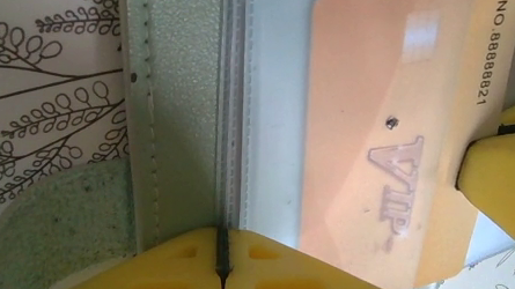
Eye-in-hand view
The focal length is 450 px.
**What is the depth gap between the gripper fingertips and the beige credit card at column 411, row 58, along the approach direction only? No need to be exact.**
~2 centimeters

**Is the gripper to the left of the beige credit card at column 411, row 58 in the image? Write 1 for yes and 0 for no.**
1

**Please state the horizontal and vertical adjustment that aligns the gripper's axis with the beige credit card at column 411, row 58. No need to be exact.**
right 4 centimeters, up 4 centimeters

